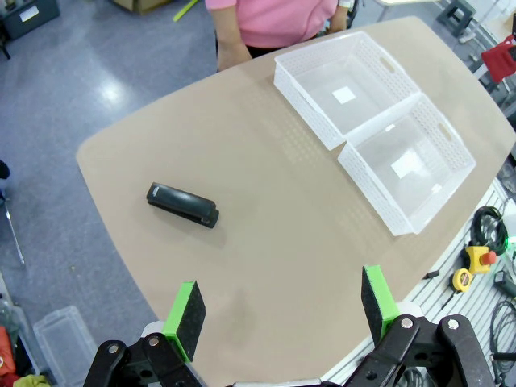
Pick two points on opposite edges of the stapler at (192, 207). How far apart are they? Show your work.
Physical size ≈ 11.9 cm
Endpoints: (149, 190), (217, 217)
Size in pixels = √((217 - 149)² + (217 - 190)²) = 73 px
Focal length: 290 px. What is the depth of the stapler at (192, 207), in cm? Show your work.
Distance from the camera = focal length · physical size / size in pixels = 290 · 11.9 / 73 = 47.3 cm
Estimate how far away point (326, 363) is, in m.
0.439
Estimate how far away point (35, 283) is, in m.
1.146
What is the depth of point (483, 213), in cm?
73.9
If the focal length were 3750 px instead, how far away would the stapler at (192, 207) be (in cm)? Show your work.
Distance from the camera = focal length · physical size / size in pixels = 3750 · 11.9 / 73 = 611.3 cm
